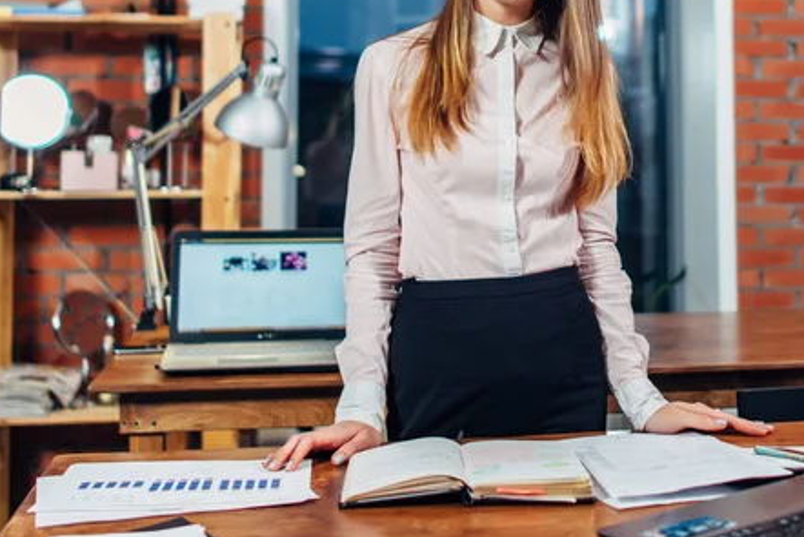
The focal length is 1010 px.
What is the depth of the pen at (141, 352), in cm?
235.2
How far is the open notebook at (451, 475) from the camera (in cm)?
113.2
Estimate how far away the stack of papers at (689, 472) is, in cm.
119.4
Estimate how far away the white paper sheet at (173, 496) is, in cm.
114.2
